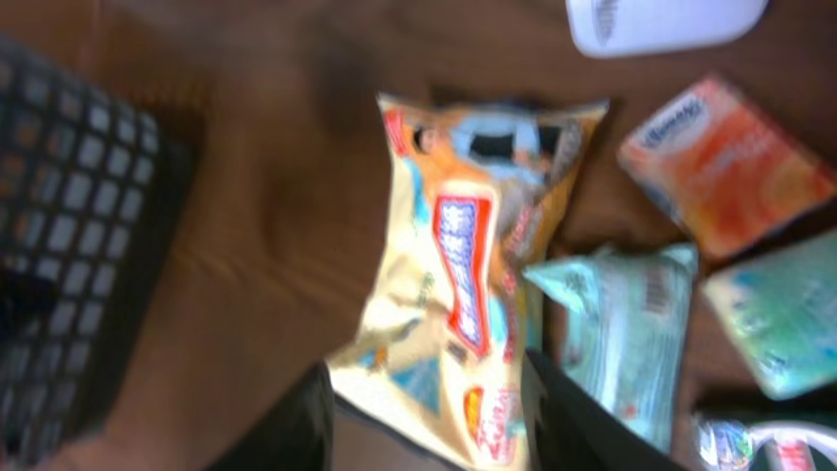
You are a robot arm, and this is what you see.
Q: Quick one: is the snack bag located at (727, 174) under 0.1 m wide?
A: Yes
